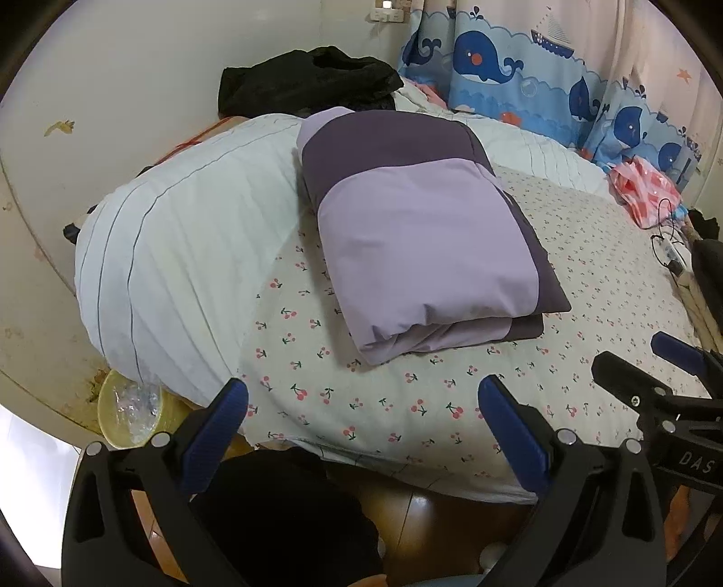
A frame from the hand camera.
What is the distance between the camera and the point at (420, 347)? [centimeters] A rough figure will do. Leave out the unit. 27
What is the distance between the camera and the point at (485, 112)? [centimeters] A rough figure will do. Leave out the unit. 84
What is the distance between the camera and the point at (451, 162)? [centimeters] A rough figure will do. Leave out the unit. 29
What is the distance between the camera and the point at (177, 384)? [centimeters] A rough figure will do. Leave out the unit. 31
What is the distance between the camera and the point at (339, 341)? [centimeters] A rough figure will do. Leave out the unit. 29
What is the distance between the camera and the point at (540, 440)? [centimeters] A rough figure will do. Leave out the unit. 6
